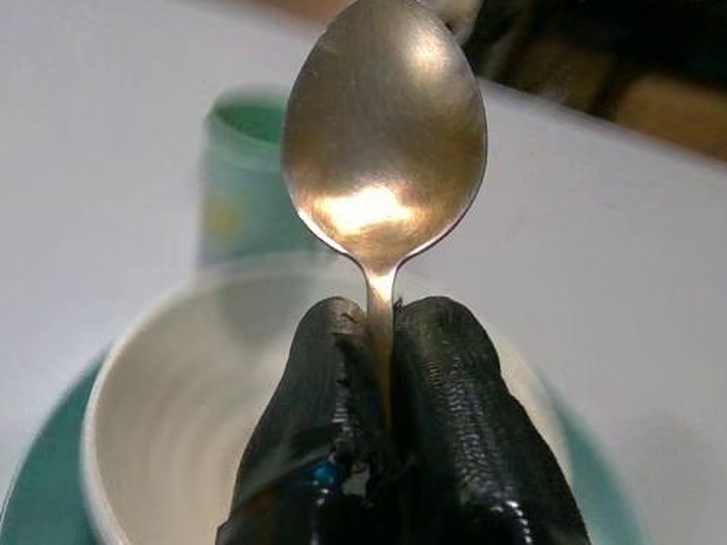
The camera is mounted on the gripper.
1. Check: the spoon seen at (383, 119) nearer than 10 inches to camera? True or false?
true
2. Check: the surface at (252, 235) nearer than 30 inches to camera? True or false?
true
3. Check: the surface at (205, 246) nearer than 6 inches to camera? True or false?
false
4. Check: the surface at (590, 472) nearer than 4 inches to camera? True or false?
false
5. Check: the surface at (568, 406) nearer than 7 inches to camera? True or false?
false
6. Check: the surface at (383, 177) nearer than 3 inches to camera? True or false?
false
